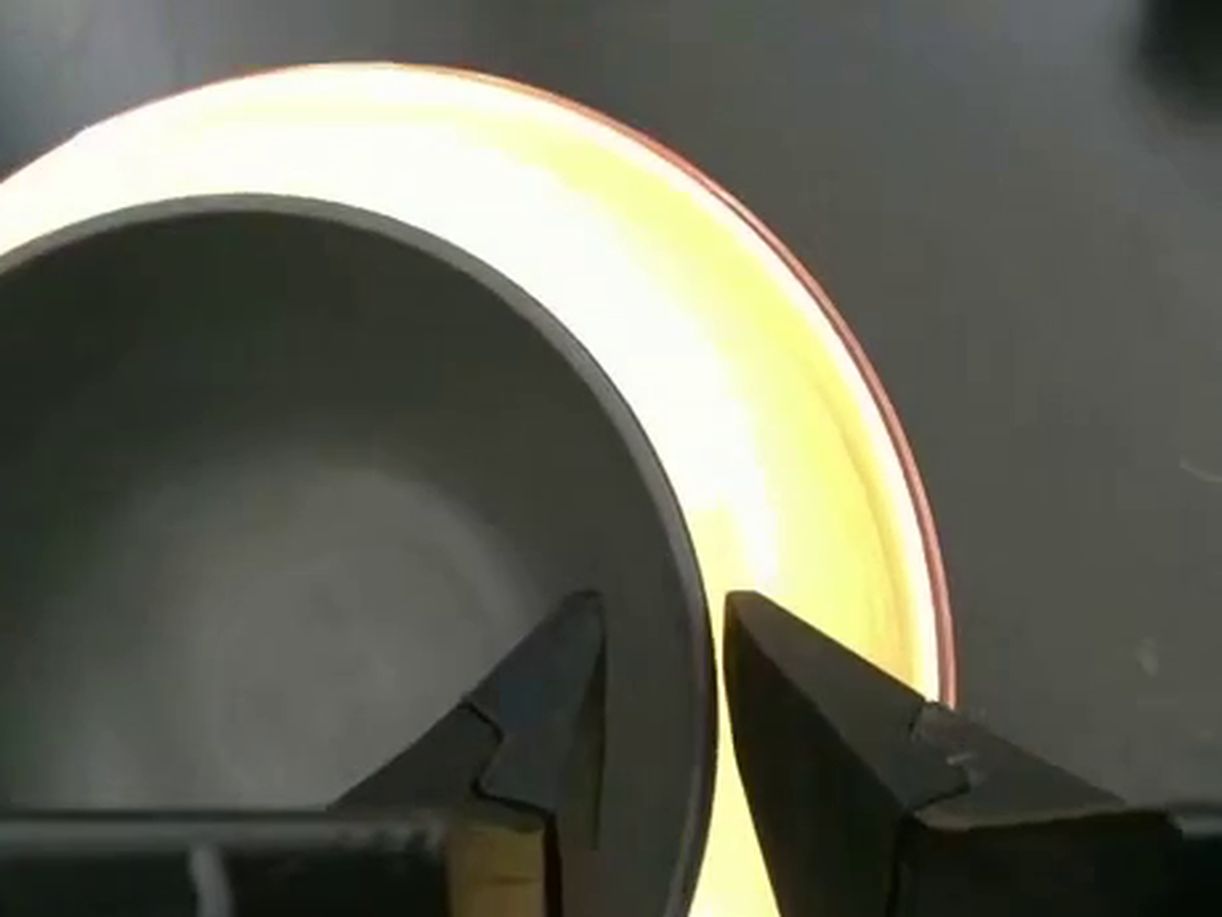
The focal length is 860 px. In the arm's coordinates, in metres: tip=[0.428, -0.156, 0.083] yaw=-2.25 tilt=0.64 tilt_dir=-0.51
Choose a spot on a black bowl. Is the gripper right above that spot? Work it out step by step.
Black bowl: at (213, 559)
Spot straight below the gripper: (671, 638)
Gap right in the picture ≈ -0.085 m
Gap up in the picture ≈ 0.020 m
Picture right, in the arm's axes = (cos(yaw), sin(yaw)) = (cos(-2.25), sin(-2.25)) = (-0.628, -0.778)
Picture up, in the arm's axes = (-sin(yaw), cos(yaw)) = (0.778, -0.628)
Move = gap right × picture right + gap up × picture up = -0.085 × (-0.628, -0.778) + 0.020 × (0.778, -0.628) = (0.069, 0.054) m
Target = tip + move = (0.428, -0.156) + (0.069, 0.054) = (0.497, -0.102) m
Length of the move = √(0.069² + 0.054²) = 0.088 m
Lined up (within 0.02 m)? 0.088 ≥ 0.02, so no
